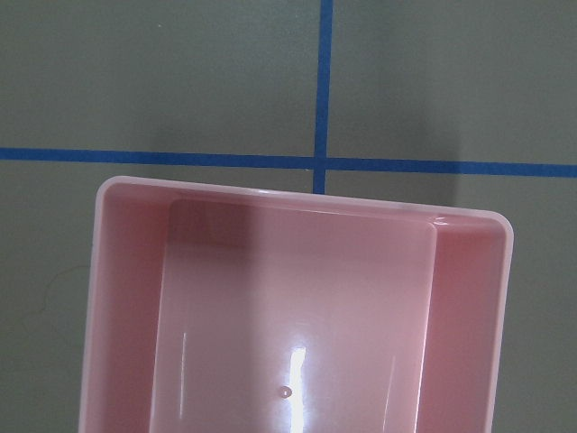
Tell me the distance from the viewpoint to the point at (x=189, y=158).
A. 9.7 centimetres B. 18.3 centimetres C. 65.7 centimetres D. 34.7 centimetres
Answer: D. 34.7 centimetres
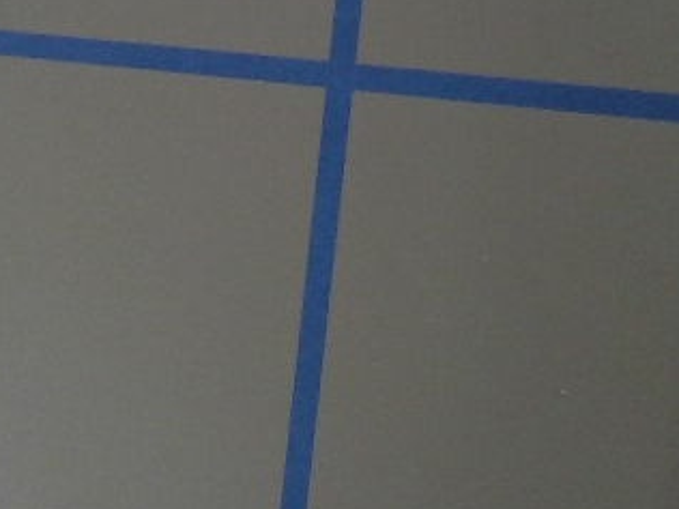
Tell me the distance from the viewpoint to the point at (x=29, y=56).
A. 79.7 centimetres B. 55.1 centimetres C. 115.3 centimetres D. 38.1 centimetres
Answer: D. 38.1 centimetres
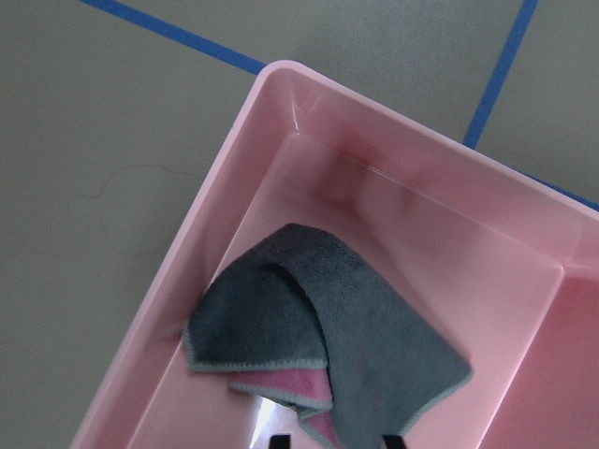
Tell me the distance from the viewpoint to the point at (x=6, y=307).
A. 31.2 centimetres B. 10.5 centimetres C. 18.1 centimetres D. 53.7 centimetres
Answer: A. 31.2 centimetres
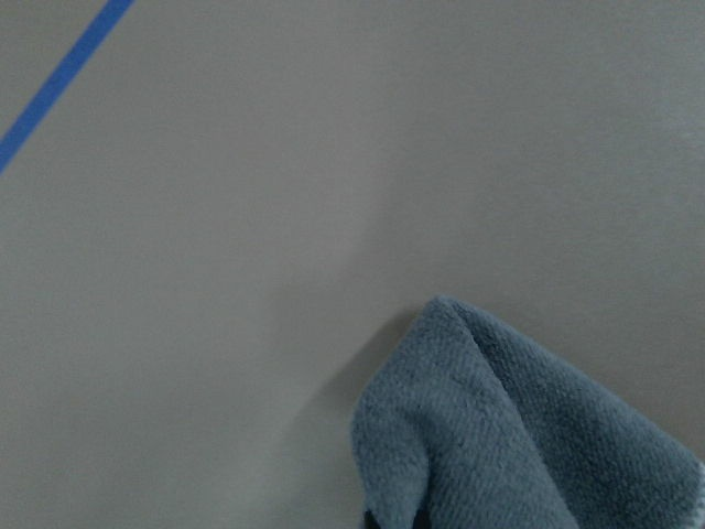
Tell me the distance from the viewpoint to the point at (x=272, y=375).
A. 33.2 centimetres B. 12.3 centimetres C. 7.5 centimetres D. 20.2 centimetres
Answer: D. 20.2 centimetres
